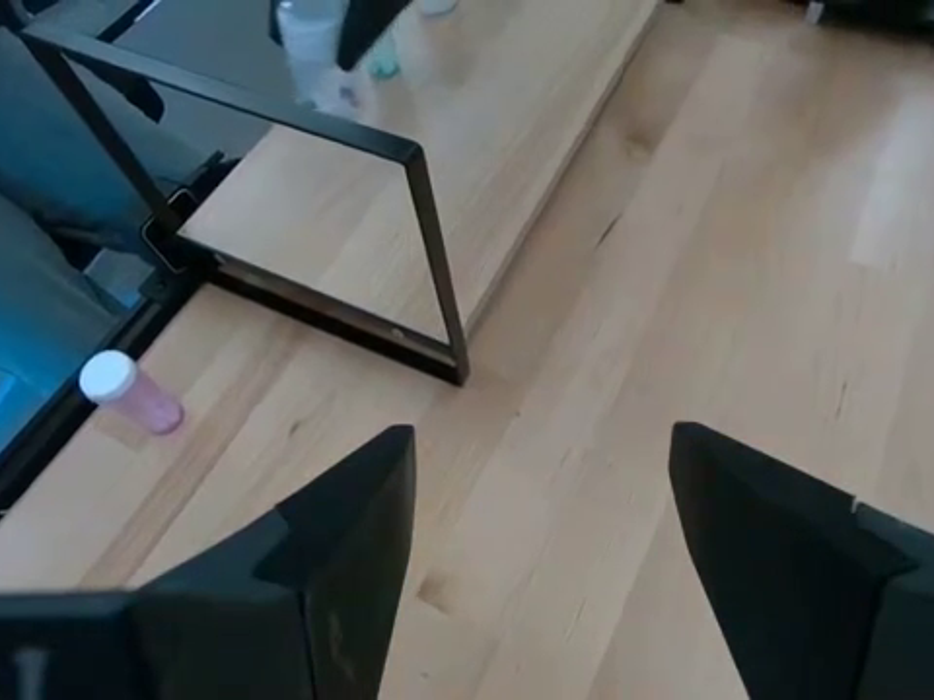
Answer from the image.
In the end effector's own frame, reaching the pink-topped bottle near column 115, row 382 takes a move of 21.1 centimetres to the left, 7.5 centimetres down and 20.0 centimetres forward.
